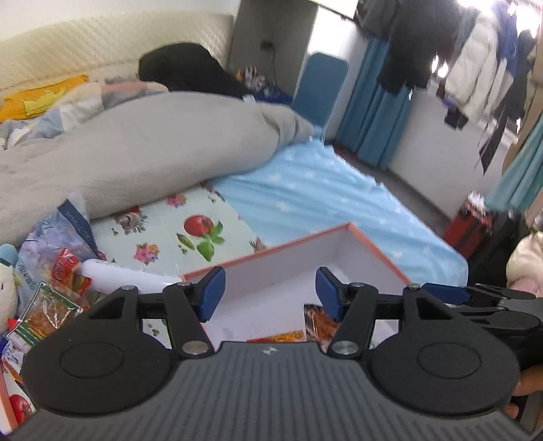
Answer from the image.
<question>Which object lies further away from the lens, the point at x=164, y=194 or the point at x=403, y=84?
[A] the point at x=403, y=84
[B] the point at x=164, y=194</question>
<answer>[A] the point at x=403, y=84</answer>
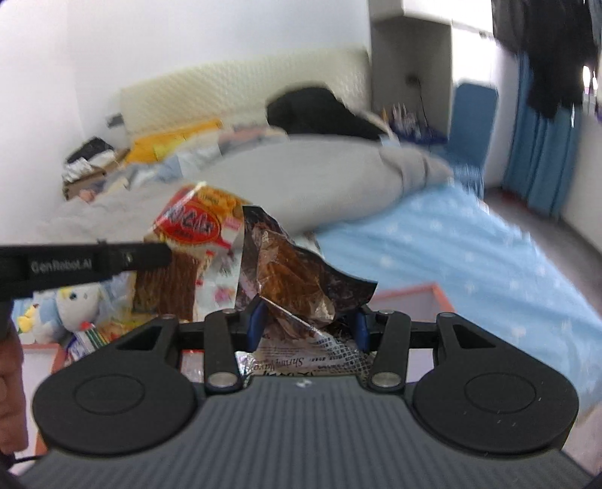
<question>Which object lies further away from the lens, the point at x=335, y=283 or the point at x=448, y=322?
[A] the point at x=448, y=322
[B] the point at x=335, y=283</question>
<answer>[B] the point at x=335, y=283</answer>
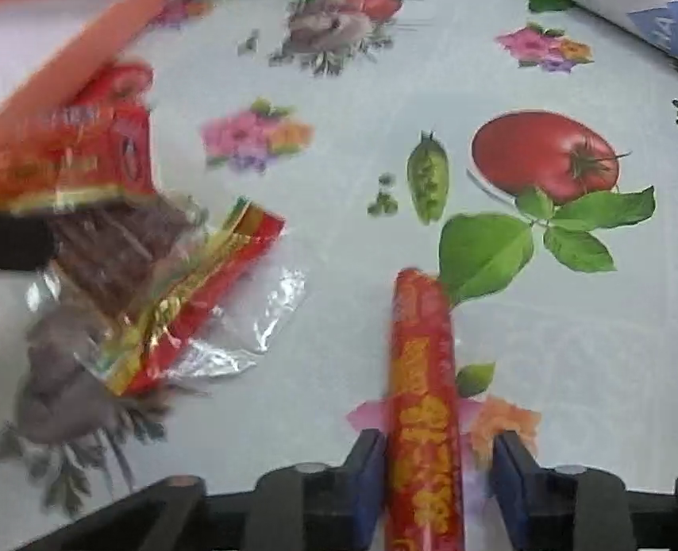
<question>Which object lies further away from the lens, the point at x=601, y=89 or the point at x=468, y=387?
[A] the point at x=468, y=387
[B] the point at x=601, y=89</question>
<answer>[B] the point at x=601, y=89</answer>
